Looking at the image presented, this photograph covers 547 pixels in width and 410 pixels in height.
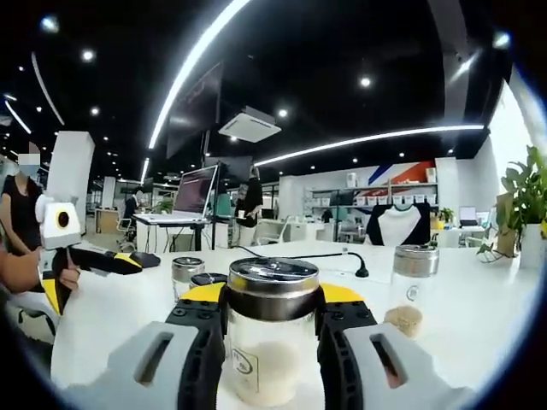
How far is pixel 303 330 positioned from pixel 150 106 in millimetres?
4033

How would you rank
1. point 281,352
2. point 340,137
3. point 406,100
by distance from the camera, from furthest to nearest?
1. point 340,137
2. point 406,100
3. point 281,352

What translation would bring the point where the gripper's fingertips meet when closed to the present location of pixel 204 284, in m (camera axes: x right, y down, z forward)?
(-0.072, 0.017, 0.017)

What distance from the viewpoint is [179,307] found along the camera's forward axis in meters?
0.066

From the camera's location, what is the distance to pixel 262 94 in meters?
2.728

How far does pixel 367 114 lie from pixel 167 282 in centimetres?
385.2

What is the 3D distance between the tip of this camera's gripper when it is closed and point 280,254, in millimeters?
566

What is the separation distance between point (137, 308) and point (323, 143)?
4.737 m

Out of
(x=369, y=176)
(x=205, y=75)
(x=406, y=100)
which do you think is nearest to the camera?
(x=205, y=75)

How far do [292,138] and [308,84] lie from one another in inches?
74.98

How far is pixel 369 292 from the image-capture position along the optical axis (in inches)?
11.75

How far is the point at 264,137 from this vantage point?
3510mm

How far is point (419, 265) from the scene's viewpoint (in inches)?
4.68

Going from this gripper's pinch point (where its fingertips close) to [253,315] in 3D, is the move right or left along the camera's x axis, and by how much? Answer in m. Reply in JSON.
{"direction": "left", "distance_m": 0.021}

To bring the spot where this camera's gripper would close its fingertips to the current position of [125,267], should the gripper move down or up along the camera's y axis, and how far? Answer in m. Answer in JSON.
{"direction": "down", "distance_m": 0.035}

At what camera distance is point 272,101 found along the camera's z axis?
2.923m

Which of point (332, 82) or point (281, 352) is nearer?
point (281, 352)

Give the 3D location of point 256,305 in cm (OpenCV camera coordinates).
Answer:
(-0.7, 5.0, 8.0)

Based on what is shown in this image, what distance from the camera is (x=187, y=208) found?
79.7cm

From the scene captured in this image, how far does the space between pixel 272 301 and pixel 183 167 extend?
6.368 meters

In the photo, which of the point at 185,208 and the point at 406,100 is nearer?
the point at 185,208

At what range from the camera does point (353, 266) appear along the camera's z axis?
20.17 inches

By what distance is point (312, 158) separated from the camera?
5327mm

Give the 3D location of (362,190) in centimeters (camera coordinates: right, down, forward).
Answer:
(257.9, -42.1, 465.6)

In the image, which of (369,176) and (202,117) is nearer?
(202,117)

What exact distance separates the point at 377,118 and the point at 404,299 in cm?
391.8

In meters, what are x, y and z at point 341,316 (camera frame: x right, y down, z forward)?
(0.031, 0.050, 0.065)
